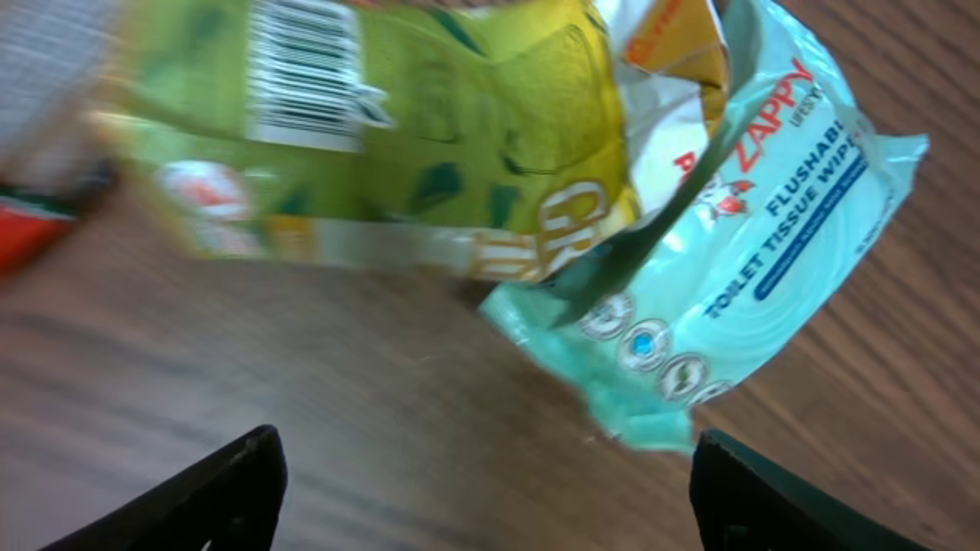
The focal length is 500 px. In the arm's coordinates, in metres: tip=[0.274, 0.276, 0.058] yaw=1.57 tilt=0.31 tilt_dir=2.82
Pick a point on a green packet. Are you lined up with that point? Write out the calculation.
Green packet: at (754, 257)
Where the gripper would land: (465, 358)
Gap right in the picture ≈ 0.069 m
Gap up in the picture ≈ 0.035 m
Picture right, in the arm's axes = (cos(yaw), sin(yaw)) = (cos(1.57), sin(1.57)) = (0.001, 1.000)
Picture up, in the arm's axes = (-sin(yaw), cos(yaw)) = (-1.000, 0.001)
Move = gap right · picture right + gap up · picture up = 0.069 · (0.001, 1.000) + 0.035 · (-1.000, 0.001) = (-0.035, 0.069) m
New position = tip + move = (0.274, 0.276) + (-0.035, 0.069) = (0.239, 0.345) m
Distance to move = √((-0.035)² + 0.069²) = 0.077 m
Lined up (within 0.02 m)? 0.077 ≥ 0.02, so no
